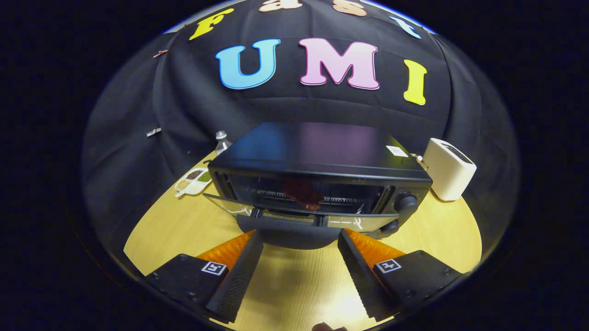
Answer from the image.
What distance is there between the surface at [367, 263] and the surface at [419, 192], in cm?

15.3 cm

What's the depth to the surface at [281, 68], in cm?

53.3 cm

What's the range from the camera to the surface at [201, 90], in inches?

21.9 in

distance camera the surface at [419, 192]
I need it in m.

0.160 m

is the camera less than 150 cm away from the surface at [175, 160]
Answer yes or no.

yes

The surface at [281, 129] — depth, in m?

0.299 m

